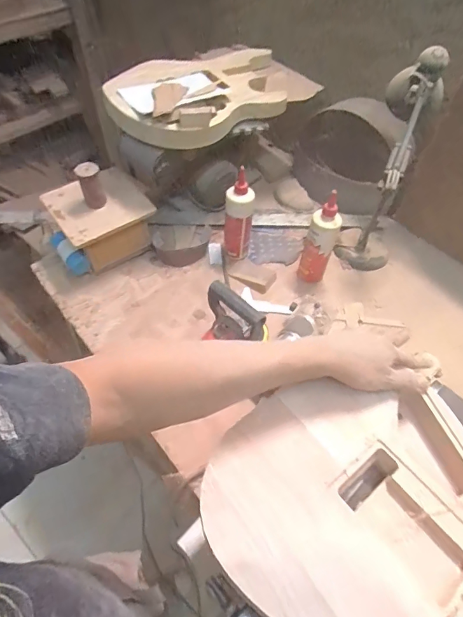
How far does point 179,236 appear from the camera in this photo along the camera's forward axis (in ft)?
3.47

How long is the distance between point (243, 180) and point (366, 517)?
2.293 ft

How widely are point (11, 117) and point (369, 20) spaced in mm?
1368

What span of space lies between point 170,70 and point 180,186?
0.27m

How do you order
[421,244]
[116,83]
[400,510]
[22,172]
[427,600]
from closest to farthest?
[427,600] → [400,510] → [116,83] → [421,244] → [22,172]

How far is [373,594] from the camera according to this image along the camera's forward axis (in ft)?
1.15

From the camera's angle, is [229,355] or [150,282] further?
[150,282]

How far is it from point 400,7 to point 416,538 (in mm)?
1223

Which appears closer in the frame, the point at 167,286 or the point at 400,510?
the point at 400,510

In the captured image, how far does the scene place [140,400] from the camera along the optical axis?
339 millimetres

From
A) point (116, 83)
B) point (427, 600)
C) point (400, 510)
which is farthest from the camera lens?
point (116, 83)

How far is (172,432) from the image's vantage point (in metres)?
0.71

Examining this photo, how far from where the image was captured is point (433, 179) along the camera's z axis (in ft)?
3.37

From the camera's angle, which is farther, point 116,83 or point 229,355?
point 116,83

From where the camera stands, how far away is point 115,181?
1009 millimetres

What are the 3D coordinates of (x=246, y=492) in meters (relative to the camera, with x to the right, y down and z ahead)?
(0.014, 0.179, 0.387)

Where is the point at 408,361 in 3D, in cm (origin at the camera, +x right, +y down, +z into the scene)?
(21.6, 6.5, 48.7)

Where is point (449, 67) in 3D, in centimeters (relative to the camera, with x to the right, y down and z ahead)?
(45.6, -50.2, 83.3)

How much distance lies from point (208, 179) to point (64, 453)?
2.954 feet

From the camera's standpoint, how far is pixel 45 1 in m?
1.39

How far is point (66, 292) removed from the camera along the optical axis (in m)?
0.92

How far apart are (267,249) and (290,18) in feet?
2.46

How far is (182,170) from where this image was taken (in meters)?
1.05
